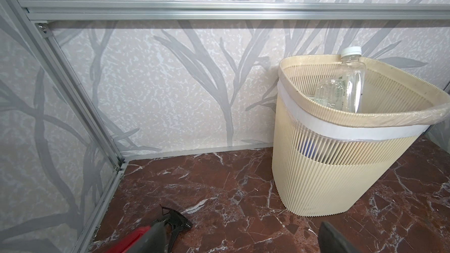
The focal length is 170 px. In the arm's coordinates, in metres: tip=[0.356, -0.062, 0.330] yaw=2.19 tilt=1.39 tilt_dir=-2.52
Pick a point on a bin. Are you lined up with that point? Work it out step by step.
Bin: at (327, 181)
Going straight down, the gripper lands: below the image
Offset right in the image: about 0.169 m
Offset up in the image: about 0.163 m
Image right, in the arm's axes = (cos(yaw), sin(yaw)) = (cos(2.19), sin(2.19)) = (-0.580, 0.814)
Image up, in the arm's axes = (-sin(yaw), cos(yaw)) = (-0.814, -0.580)
Move = offset right * image right + offset up * image up = 0.169 * (-0.580, 0.814) + 0.163 * (-0.814, -0.580) = (-0.231, 0.043) m
New position = tip + move = (0.356, -0.062) + (-0.231, 0.043) = (0.125, -0.019) m
Distance to move = sqrt((-0.231)^2 + 0.043^2) = 0.235 m
Lined up (within 0.02 m)? 0.235 >= 0.02, so no
